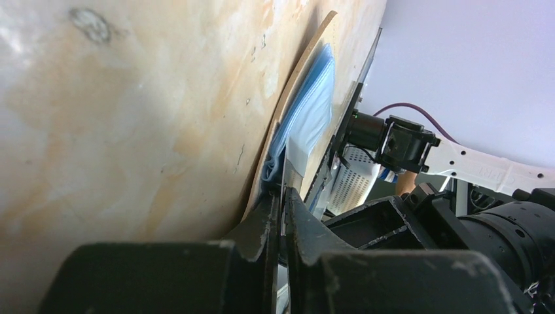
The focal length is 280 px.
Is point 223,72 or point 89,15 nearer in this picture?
point 89,15

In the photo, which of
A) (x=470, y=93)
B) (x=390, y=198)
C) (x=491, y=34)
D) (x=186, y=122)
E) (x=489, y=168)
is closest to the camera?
(x=186, y=122)

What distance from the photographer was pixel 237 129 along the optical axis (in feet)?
0.302

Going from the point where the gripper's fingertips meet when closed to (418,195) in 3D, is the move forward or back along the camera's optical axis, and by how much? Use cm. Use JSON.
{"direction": "forward", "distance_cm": 2.6}

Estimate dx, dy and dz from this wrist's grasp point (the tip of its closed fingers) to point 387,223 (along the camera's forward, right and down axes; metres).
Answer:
(0.032, 0.068, 0.023)

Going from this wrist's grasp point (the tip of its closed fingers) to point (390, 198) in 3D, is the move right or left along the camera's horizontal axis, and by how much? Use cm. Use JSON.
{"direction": "right", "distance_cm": 7.1}

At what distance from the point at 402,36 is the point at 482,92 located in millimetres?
243

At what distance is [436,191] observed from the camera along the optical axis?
174 millimetres

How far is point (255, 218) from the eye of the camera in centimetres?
10.2

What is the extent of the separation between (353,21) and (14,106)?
261 millimetres

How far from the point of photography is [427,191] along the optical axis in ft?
0.568

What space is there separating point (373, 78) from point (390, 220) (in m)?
0.680

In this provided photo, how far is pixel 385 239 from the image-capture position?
0.555 ft

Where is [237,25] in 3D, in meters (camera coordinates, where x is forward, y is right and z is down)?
(0.071, -0.011, -0.033)

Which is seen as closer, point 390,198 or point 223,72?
point 223,72

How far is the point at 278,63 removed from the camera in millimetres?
107

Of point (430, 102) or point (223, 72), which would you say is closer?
point (223, 72)

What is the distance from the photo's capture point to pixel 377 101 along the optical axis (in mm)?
823

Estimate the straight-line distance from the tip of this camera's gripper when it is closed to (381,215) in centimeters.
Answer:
7.6

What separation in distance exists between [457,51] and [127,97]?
77.8cm

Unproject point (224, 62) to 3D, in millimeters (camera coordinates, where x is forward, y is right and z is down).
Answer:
(71, -14, -24)

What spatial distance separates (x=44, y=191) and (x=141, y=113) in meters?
0.019

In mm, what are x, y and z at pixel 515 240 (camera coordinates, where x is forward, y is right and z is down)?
(178, 149, 53)

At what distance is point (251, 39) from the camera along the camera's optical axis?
0.080m

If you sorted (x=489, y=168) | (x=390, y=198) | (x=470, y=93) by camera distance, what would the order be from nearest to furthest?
(x=390, y=198)
(x=489, y=168)
(x=470, y=93)

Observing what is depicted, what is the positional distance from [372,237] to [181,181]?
0.138 metres

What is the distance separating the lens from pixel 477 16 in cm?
58.7
